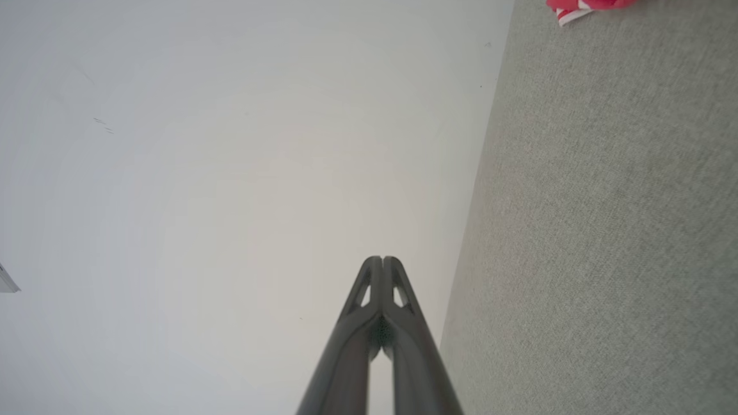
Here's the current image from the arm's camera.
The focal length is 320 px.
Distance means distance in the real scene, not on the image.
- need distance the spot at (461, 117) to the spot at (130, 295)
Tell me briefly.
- Straight line: 72.4 cm.
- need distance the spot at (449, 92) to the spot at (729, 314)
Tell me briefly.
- Straight line: 48.6 cm.
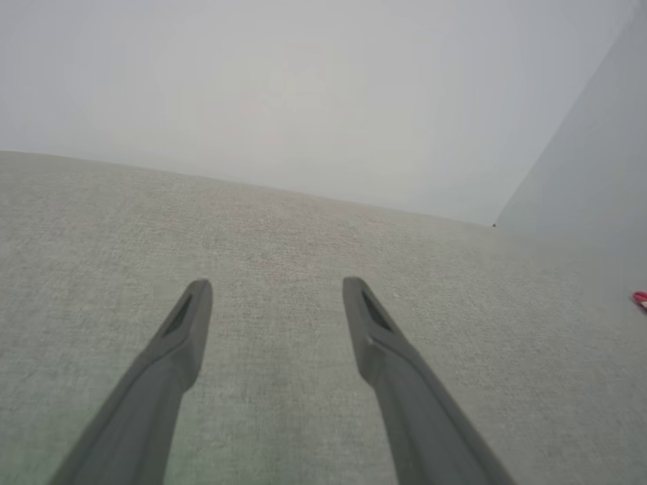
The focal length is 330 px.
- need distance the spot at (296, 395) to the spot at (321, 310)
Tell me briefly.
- Straight line: 5.5 cm.
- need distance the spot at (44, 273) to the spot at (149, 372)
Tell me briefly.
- Straight line: 15.8 cm.
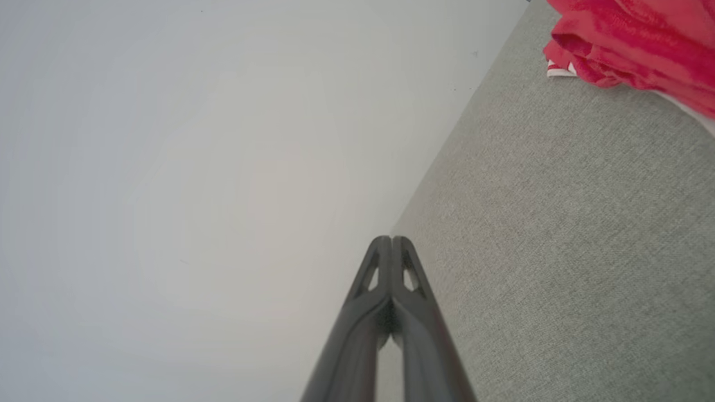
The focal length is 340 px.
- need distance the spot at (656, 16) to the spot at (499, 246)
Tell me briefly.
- Straight line: 15.2 cm.
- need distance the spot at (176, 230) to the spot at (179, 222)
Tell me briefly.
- Straight line: 1.7 cm.
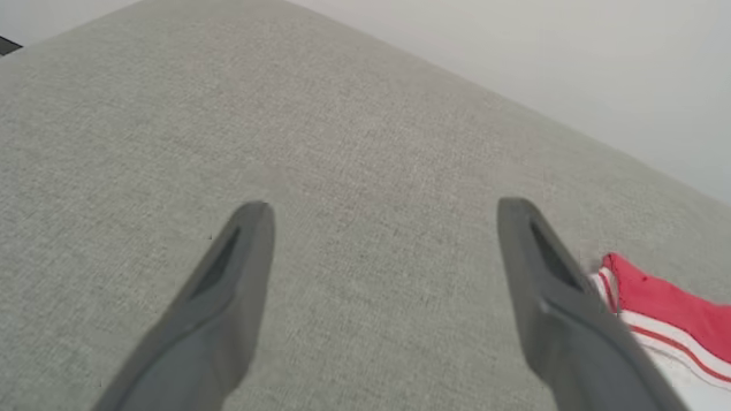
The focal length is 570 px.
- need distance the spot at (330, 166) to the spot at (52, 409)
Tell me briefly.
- Straight line: 16.7 cm.
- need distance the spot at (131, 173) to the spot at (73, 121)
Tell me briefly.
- Straight line: 4.7 cm.
